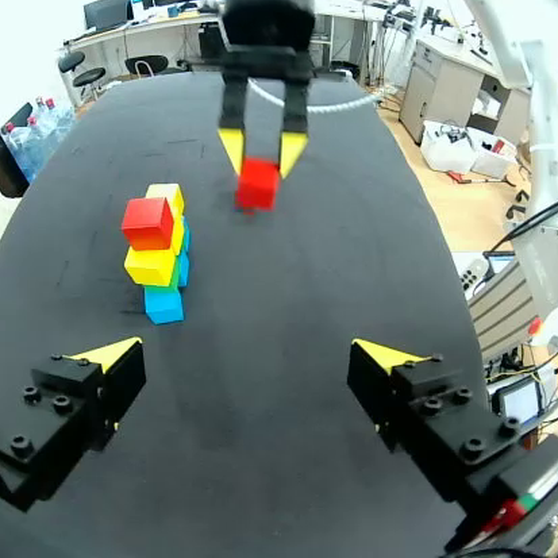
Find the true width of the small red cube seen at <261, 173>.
0.030 m, roughly.
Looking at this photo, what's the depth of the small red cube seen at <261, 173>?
Roughly 0.221 m.
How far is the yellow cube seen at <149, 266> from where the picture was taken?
0.206 m or so.
